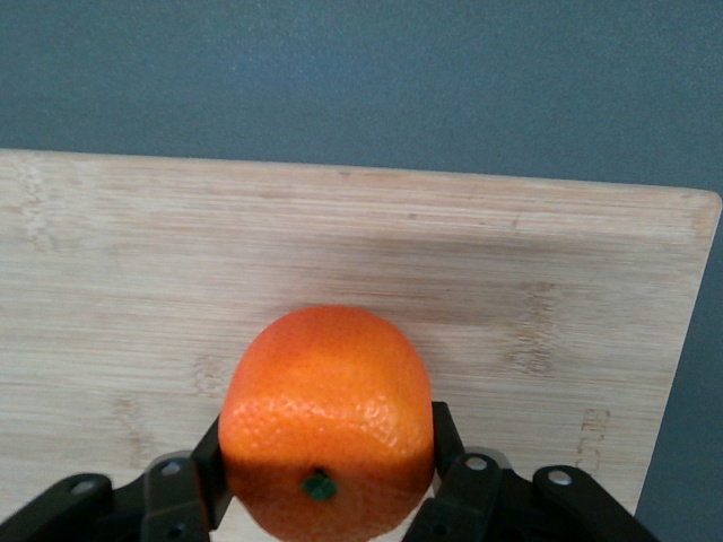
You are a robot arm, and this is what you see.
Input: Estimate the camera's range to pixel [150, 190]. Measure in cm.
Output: roughly 15.2 cm
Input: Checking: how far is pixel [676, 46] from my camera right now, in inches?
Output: roughly 5.7 in
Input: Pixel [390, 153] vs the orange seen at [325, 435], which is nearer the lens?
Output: the orange seen at [325, 435]
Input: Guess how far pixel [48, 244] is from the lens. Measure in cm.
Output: roughly 15.9 cm
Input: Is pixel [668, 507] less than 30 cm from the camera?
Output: yes
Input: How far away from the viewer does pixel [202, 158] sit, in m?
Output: roughly 0.161 m
